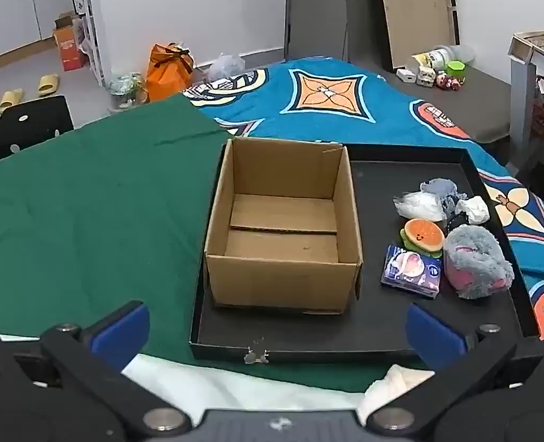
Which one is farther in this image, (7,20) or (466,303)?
(7,20)

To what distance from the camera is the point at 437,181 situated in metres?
0.543

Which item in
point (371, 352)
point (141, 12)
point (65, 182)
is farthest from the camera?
point (141, 12)

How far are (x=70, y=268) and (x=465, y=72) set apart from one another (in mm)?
1075

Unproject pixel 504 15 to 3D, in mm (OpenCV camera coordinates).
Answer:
(647, -569, 842)

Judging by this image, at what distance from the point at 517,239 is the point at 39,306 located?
0.651 metres

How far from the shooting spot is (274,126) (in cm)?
67.7

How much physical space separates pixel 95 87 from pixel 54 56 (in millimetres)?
712

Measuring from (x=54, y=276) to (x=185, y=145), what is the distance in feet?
1.015

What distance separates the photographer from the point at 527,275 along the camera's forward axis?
0.450 meters

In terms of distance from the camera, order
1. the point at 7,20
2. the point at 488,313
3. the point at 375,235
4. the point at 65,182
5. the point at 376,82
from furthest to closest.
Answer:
1. the point at 7,20
2. the point at 376,82
3. the point at 65,182
4. the point at 375,235
5. the point at 488,313

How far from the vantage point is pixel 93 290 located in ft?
1.440

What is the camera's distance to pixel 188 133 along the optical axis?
26.17 inches

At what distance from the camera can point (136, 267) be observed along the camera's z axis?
0.466 meters

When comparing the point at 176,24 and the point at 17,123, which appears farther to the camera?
the point at 176,24

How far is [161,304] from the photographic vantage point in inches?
16.90

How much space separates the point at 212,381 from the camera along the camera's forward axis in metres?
0.334

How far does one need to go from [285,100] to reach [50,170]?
0.457 meters

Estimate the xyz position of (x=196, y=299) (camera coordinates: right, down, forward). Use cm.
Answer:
(-7.9, 8.2, 39.8)

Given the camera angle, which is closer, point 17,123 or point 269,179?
point 269,179

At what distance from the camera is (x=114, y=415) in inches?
2.26

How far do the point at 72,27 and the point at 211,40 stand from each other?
824 millimetres

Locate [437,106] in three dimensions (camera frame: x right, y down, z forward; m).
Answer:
(0.370, -0.255, 0.797)
